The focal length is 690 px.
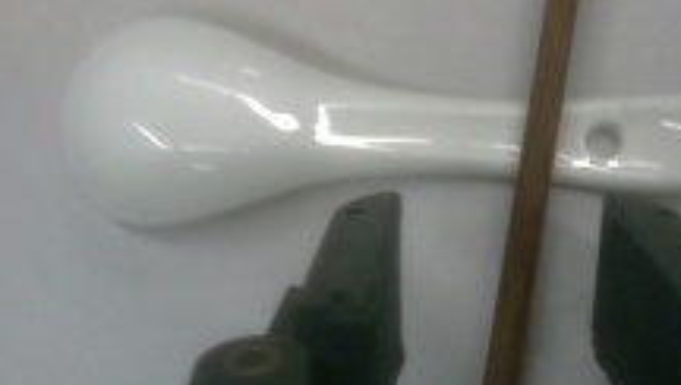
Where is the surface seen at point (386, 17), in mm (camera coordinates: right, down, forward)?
(10, -36, 141)

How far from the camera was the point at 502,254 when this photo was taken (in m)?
0.130

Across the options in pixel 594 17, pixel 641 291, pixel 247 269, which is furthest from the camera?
pixel 247 269

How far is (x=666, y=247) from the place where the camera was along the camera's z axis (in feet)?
0.260

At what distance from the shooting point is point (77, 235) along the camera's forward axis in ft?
0.530

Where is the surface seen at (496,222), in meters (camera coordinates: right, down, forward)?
(0.031, 0.006, 0.131)

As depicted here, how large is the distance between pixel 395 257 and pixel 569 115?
4.9 cm

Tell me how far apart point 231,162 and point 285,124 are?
0.013 metres

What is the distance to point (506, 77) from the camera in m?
0.132

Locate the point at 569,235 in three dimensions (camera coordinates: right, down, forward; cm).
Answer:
(4.4, 0.8, 12.6)

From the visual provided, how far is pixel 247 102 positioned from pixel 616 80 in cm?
7.2

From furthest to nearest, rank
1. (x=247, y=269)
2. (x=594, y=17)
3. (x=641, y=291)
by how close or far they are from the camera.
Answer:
(x=247, y=269)
(x=594, y=17)
(x=641, y=291)

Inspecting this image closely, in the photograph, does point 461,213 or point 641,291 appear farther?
point 461,213

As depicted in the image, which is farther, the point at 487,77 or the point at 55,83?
the point at 55,83

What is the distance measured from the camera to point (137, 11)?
16.0 centimetres

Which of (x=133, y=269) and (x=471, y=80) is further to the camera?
(x=133, y=269)

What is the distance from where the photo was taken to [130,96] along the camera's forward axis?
0.494 ft

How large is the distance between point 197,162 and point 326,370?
78mm

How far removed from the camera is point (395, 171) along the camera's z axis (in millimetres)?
134

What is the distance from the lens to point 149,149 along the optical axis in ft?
0.482

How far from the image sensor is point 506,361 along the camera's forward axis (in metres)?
0.126

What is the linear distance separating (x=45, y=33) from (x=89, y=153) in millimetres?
34
